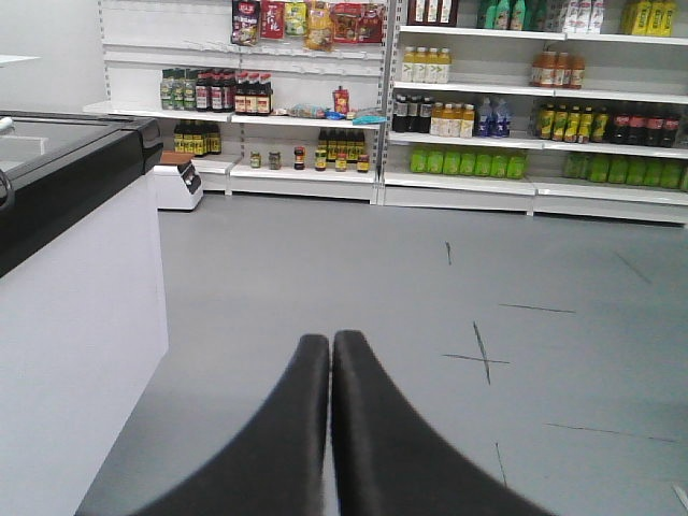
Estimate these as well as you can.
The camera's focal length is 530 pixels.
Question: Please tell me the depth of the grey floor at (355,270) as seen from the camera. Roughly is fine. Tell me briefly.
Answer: Looks like 2.4 metres.

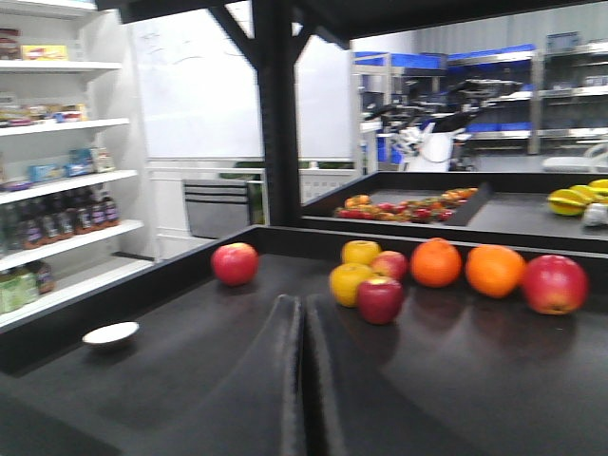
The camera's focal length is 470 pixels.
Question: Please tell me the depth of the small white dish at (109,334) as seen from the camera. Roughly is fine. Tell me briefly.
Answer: Looks like 0.8 metres.

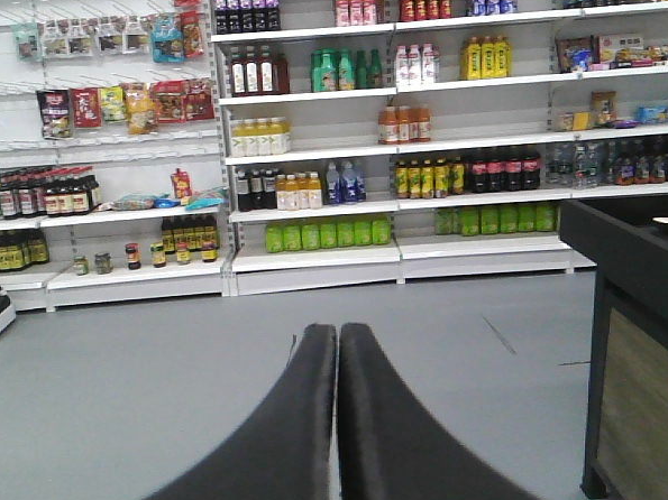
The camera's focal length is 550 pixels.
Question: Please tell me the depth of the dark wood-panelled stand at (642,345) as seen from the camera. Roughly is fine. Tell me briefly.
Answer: Looks like 1.1 metres.

